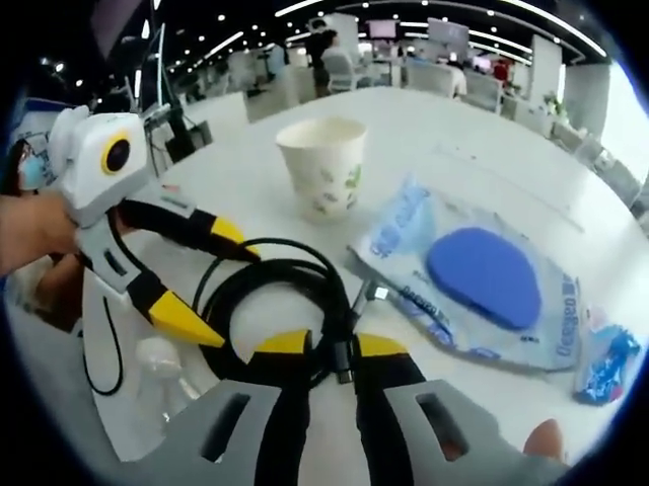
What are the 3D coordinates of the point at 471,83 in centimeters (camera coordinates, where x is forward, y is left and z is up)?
(165.5, -172.4, 189.0)

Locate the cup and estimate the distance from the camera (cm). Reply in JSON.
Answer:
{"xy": [325, 167], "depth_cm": 14.4}

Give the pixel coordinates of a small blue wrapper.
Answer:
(608,365)

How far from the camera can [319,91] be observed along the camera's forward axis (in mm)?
2850

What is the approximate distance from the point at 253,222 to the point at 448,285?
0.185 m

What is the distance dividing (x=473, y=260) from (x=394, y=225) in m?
0.068

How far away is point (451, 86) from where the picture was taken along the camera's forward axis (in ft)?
4.780

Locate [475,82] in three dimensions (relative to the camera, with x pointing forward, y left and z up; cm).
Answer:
(160.5, -175.8, 188.6)

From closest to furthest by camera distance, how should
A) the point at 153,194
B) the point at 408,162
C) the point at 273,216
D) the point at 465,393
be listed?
1. the point at 465,393
2. the point at 153,194
3. the point at 273,216
4. the point at 408,162

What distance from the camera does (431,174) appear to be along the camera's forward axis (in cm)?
24.1

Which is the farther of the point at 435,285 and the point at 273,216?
the point at 273,216

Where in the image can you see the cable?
(269, 271)

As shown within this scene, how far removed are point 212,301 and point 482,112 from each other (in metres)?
0.878

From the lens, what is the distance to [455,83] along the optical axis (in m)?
1.466

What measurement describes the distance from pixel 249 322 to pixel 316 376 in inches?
2.40

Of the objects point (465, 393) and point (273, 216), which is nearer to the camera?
point (465, 393)

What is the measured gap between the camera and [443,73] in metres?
1.414

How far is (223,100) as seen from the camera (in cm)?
138.1

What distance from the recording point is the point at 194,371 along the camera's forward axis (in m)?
0.110

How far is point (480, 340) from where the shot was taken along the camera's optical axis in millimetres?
103
